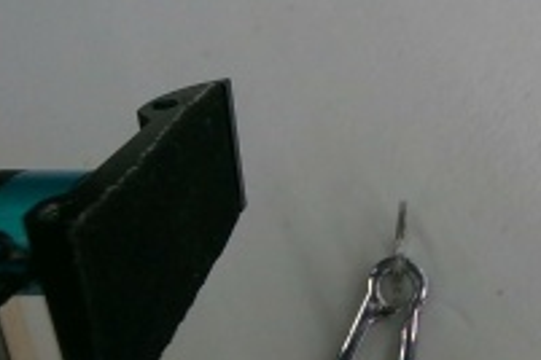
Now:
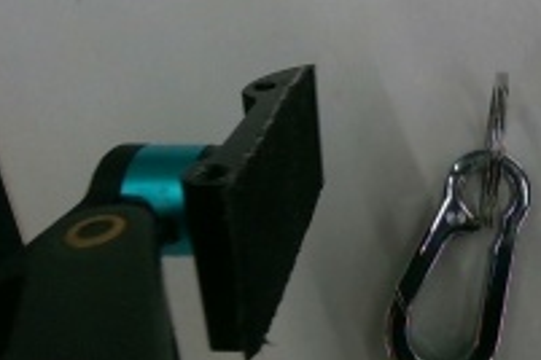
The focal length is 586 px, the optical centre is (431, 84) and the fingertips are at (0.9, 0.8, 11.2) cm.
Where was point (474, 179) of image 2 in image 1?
[387, 279]
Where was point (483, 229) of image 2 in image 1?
[394, 315]
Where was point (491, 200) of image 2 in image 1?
[399, 294]
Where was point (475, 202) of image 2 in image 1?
[388, 296]
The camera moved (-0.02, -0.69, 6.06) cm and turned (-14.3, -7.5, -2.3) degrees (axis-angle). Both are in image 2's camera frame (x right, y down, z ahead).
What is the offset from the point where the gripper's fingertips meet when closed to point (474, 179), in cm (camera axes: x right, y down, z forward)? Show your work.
Match in image 1: (387, 279)
Lens distortion: small
Corrected for the turn = (387, 279) rotated by (14.3, 7.5, 2.3) degrees = (460, 125)
Parallax in y = 125 - 179 = -54 px
Pixels from centre = 125 - 84 = 41 px
Depth = (focal length * move down - pixels from centre * move ahead) / parallax = (586 * (-0.69) - 41 * 6.06) / (-54) = (-404.34 - 248.46) / (-54) = -652.8 / (-54) = 12.1 cm
Right of the camera = (x - centre x) * depth / focal length = (474 - 431) * 12.1 / 586 = 0.9 cm
Down from the camera = (y - centre y) * depth / focal length = (179 - 84) * 12.1 / 586 = 2.0 cm
From the fingertips = (right, down, depth) - fingertips = (0.9, 2.0, 12.1) - (0.9, 0.8, 11.2) = (0.0, 1.2, 0.9) cm
If I closed now, would that point be between the fingertips? maybe
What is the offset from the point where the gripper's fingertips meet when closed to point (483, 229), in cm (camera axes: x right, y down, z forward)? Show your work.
Match in image 1: (394, 315)
Lens distortion: small
Corrected for the turn = (394, 315) rotated by (14.3, 7.5, 2.3) degrees = (465, 158)
Parallax in y = 158 - 229 = -71 px
Pixels from centre = 158 - 84 = 74 px
Depth = (focal length * move down - pixels from centre * move ahead) / parallax = (586 * (-0.69) - 74 * 6.06) / (-71) = (-404.34 - 448.44) / (-71) = -852.78 / (-71) = 12.0 cm
Right of the camera = (x - centre x) * depth / focal length = (483 - 431) * 12.0 / 586 = 1.1 cm
Down from the camera = (y - centre y) * depth / focal length = (229 - 84) * 12.0 / 586 = 3.0 cm
From the fingertips = (right, down, depth) - fingertips = (1.1, 3.0, 12.0) - (0.9, 0.8, 11.2) = (0.2, 2.2, 0.8) cm
If I closed now, would that point be between the fingertips? no
